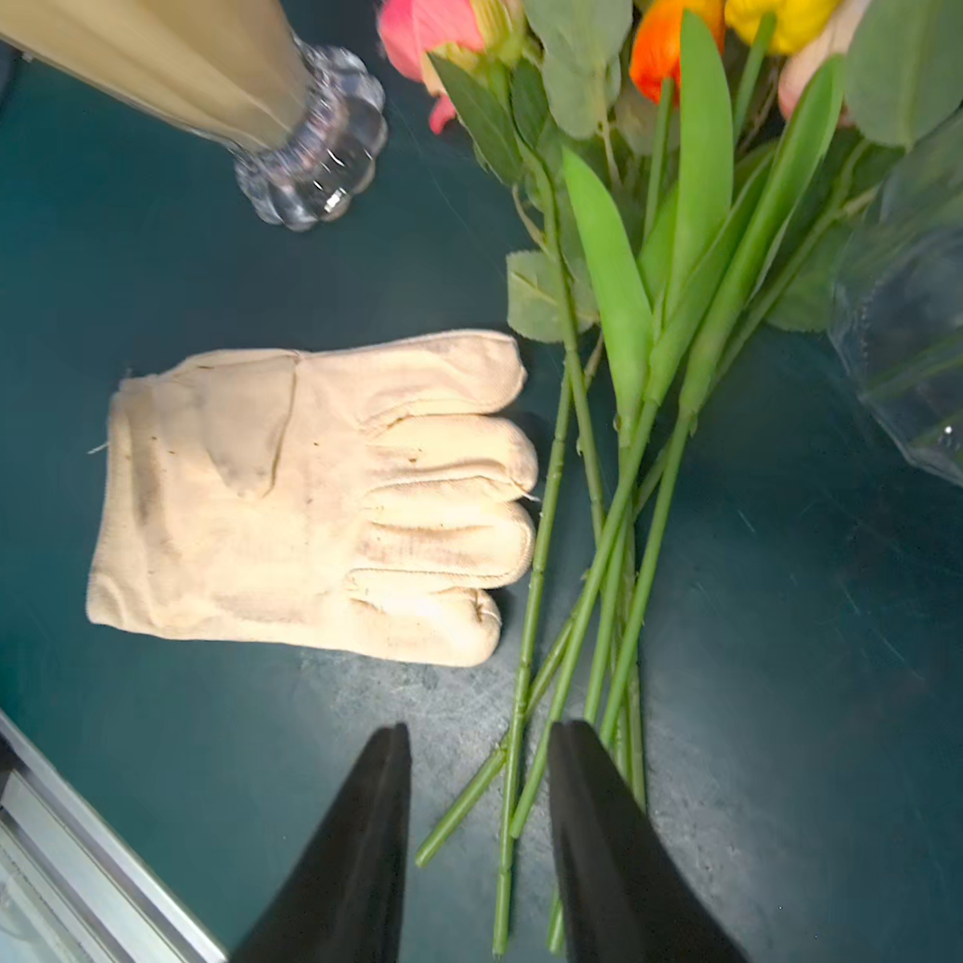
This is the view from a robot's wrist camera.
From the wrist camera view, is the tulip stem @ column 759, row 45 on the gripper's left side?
no
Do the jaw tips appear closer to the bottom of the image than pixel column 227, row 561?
Yes.
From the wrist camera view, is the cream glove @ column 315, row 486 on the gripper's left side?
yes
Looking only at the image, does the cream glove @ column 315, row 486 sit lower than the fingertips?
No.
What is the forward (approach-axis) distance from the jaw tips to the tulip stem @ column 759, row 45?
16.8 cm or so.
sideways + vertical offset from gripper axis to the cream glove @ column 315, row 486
You'd move 7.9 cm to the left and 4.6 cm down.
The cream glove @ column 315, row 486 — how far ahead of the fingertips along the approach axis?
Something like 17.3 cm.
